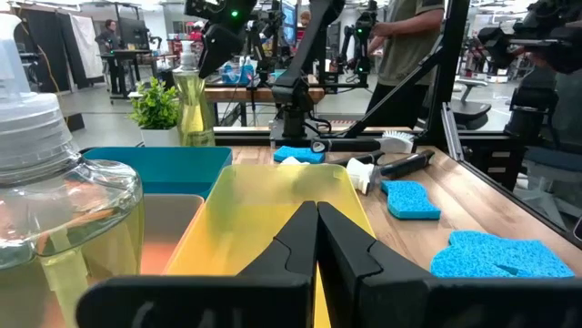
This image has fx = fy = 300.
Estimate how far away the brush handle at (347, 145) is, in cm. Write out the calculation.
Physical size ≈ 17.7 cm
Endpoints: (311, 145), (380, 145)
Size in pixels = 380 - 311 = 69 px
Distance from the camera = focal length · physical size / size in pixels = 300 · 17.7 / 69 = 77.0 cm
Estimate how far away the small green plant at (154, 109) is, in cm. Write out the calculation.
Physical size ≈ 11.9 cm
Endpoints: (154, 77), (154, 128)
Size in pixels = 128 - 77 = 51 px
Distance from the camera = focal length · physical size / size in pixels = 300 · 11.9 / 51 = 70.0 cm
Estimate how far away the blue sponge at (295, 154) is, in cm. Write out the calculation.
Physical size ≈ 11.5 cm
Endpoints: (274, 153), (324, 156)
Size in pixels = √((324 - 274)² + (156 - 153)²) = 50 px
Distance from the camera = focal length · physical size / size in pixels = 300 · 11.5 / 50 = 69.0 cm
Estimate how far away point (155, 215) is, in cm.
42.2
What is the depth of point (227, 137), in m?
0.83
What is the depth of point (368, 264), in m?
0.06
